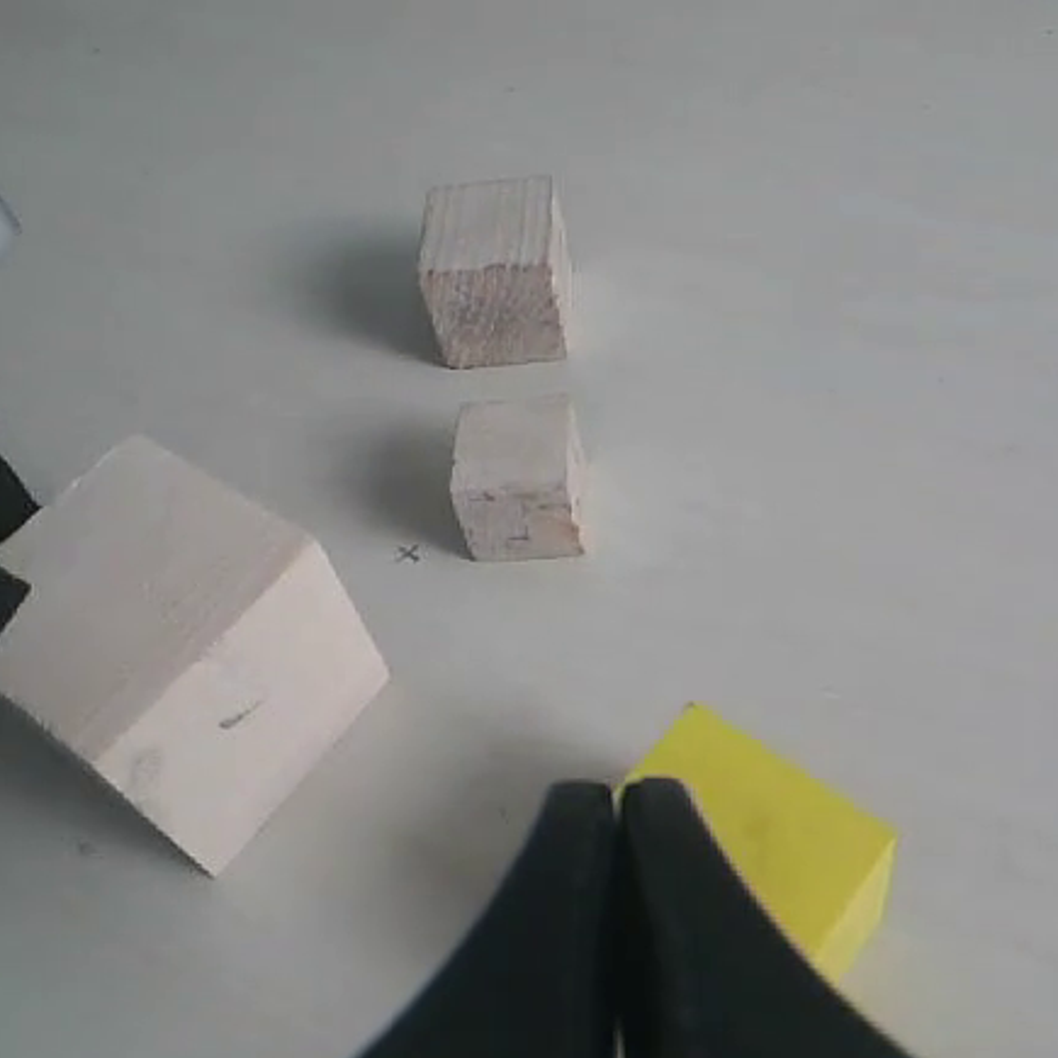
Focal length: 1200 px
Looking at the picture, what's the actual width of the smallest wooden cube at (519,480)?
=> 4.3 cm
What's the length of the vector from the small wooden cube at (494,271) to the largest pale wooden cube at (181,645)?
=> 18.4 cm
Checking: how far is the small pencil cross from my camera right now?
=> 42.3 cm
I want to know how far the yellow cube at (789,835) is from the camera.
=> 28.1 cm
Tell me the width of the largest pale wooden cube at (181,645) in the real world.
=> 10.9 cm
